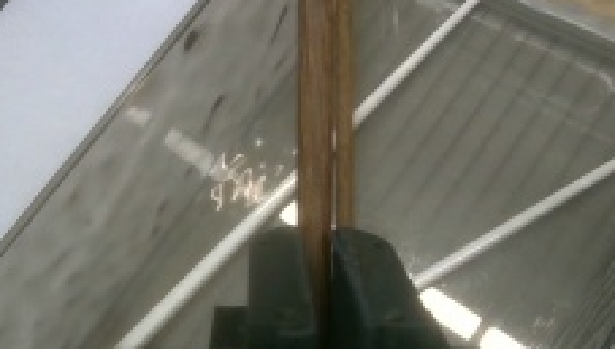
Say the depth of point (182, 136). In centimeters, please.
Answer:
Maybe 22.5 centimeters.
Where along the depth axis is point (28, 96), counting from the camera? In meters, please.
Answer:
0.286 meters.
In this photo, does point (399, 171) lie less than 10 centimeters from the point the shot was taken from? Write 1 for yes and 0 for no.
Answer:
0
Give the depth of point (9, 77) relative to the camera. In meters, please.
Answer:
0.292 meters.
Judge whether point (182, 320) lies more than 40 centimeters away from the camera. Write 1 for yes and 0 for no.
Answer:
0
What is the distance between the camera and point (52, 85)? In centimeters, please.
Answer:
The camera is 28.7 centimeters from point (52, 85).
